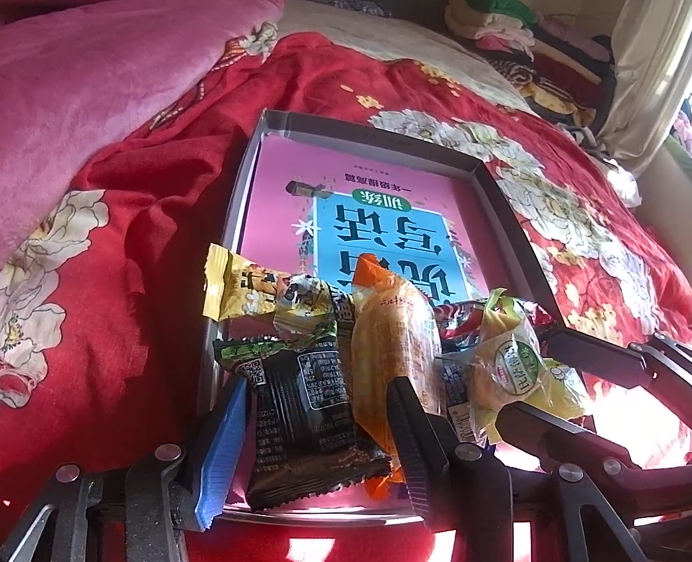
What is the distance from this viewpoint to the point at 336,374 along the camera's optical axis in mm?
120

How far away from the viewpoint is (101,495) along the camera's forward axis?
56mm

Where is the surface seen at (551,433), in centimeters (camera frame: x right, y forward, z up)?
(7.4, 10.2, -5.3)

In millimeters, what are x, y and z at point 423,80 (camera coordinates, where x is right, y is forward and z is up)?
(148, 567, 369)

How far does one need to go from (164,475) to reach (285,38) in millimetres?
643

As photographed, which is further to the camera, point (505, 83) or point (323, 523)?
point (505, 83)

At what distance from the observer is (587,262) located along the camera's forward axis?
31.6 centimetres

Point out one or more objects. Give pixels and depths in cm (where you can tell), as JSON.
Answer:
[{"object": "orange packet", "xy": [390, 353], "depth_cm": 13.7}, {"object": "pink blanket", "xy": [14, 101]}, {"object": "shallow grey cardboard box", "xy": [496, 199], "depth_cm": 30.8}, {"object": "red floral quilt", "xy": [112, 256], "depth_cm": 19.8}, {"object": "yellow packet", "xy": [243, 290], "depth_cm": 16.1}, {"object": "black packet", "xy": [307, 411], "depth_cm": 11.0}]

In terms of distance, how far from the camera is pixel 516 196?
1.205 ft

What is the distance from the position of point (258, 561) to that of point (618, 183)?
1625mm

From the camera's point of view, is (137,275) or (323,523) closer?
(323,523)

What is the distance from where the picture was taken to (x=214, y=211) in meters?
0.222

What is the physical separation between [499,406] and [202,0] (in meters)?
0.708

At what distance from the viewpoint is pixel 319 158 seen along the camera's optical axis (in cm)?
29.5

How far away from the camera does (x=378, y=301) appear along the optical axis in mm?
152

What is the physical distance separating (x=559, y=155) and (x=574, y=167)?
3.9 centimetres

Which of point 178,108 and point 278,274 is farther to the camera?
point 178,108

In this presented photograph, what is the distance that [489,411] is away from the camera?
5.60 inches
